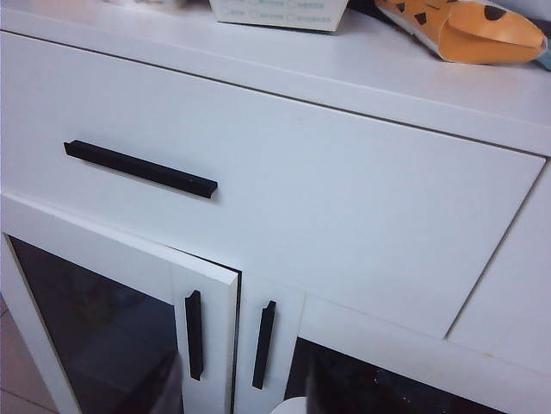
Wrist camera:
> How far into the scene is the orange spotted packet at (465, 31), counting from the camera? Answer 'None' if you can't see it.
11.8 inches
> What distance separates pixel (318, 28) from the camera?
13.6 inches
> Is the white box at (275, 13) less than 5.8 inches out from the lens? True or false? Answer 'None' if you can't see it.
false
